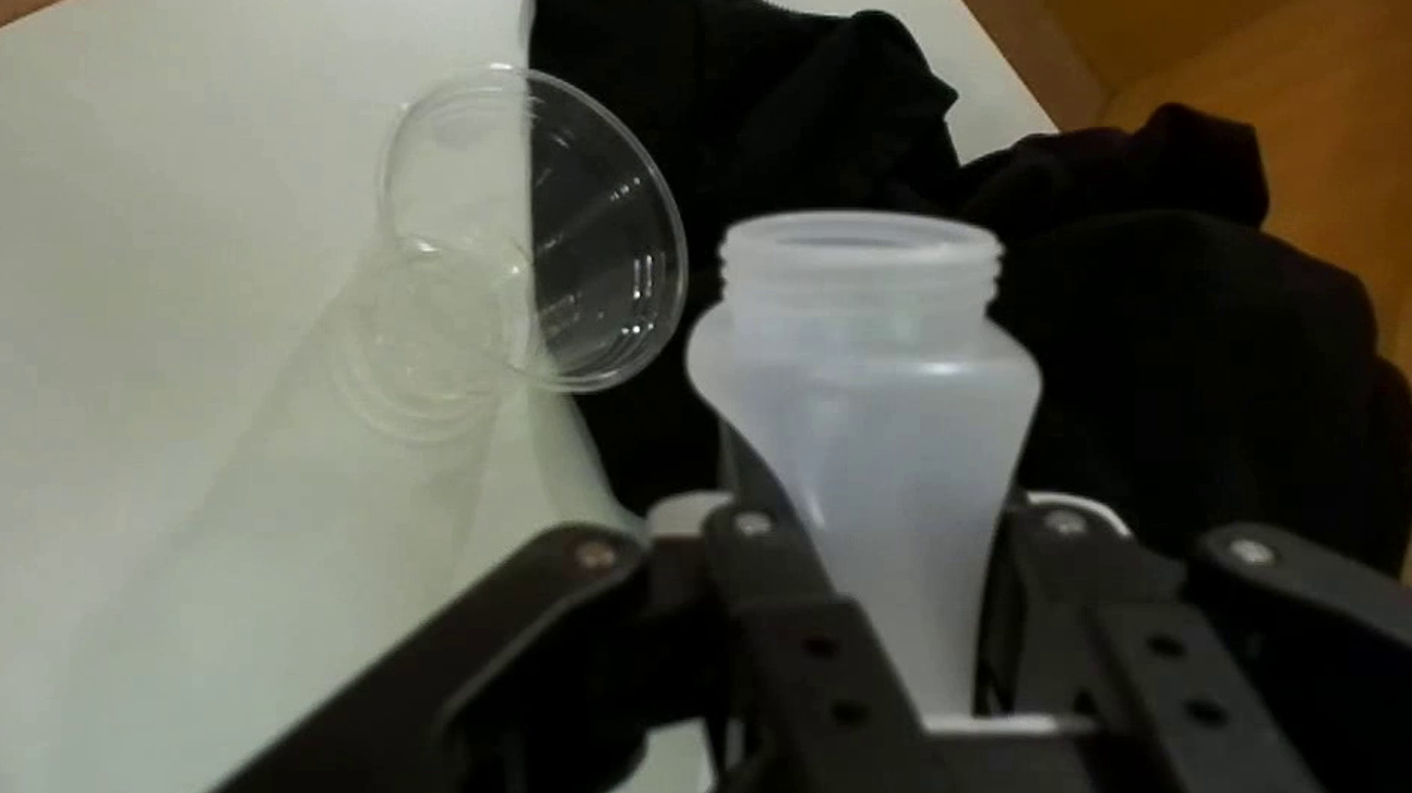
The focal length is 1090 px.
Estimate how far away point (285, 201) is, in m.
0.34
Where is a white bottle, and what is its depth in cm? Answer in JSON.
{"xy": [855, 365], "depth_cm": 15.4}
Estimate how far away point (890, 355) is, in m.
0.15
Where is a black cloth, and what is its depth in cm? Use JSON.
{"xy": [1226, 410], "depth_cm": 40.3}
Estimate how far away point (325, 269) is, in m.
0.34
